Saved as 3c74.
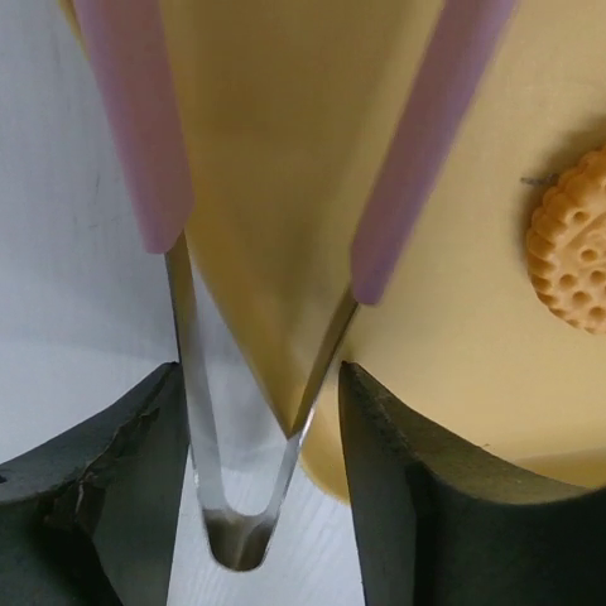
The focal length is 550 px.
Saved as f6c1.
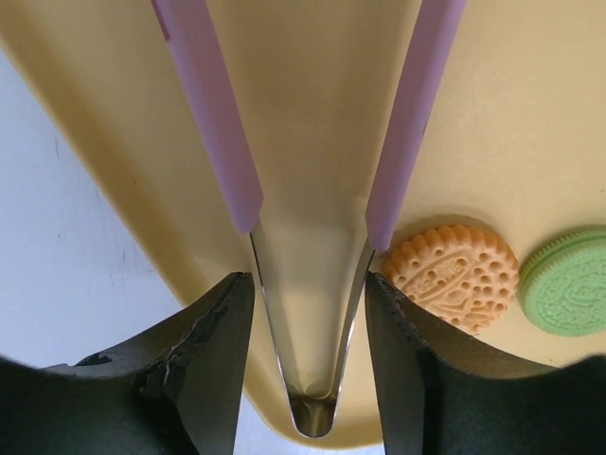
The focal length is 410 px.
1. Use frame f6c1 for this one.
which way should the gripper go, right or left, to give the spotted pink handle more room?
left
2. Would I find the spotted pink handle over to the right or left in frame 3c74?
right
